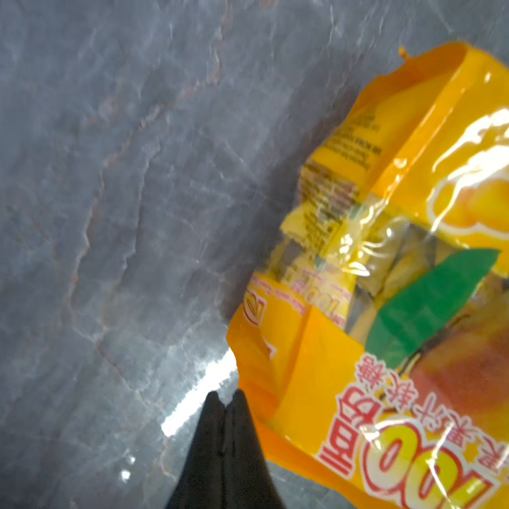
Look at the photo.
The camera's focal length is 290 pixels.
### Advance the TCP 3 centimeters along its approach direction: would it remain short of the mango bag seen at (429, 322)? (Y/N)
N.

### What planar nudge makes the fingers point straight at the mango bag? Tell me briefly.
7.4 centimeters to the right and 2.1 centimeters up.

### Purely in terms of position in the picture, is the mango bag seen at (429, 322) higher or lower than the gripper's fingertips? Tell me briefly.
In the picture, the mango bag seen at (429, 322) appears higher than the gripper's fingertips.

